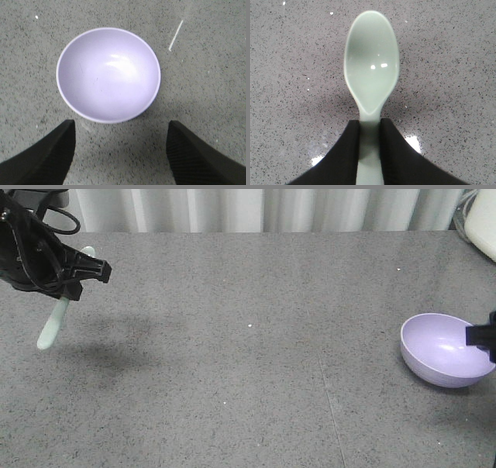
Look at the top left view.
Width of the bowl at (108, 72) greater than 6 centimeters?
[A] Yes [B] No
A
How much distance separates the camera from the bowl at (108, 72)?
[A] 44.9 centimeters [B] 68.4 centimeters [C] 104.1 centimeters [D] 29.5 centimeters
D
